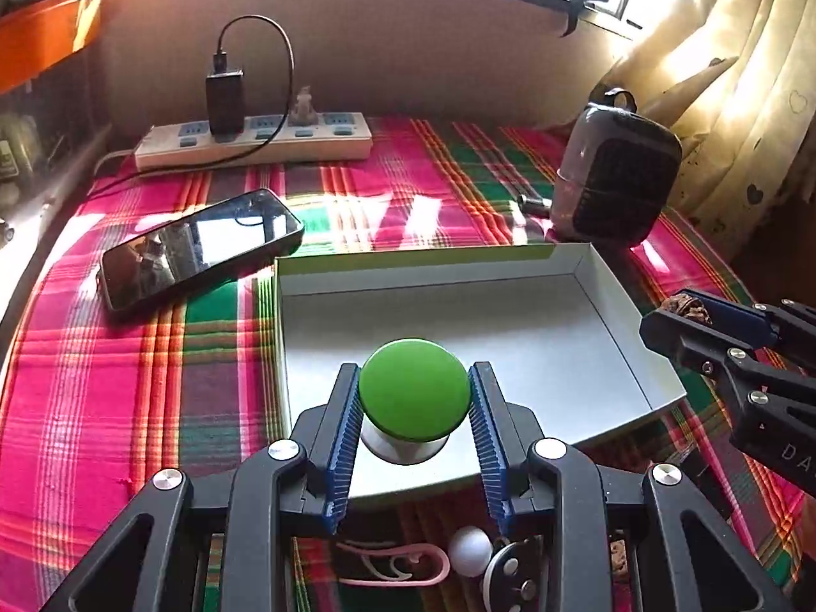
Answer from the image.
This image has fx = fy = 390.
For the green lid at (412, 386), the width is 3.2 cm.
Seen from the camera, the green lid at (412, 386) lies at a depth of 10.9 cm.
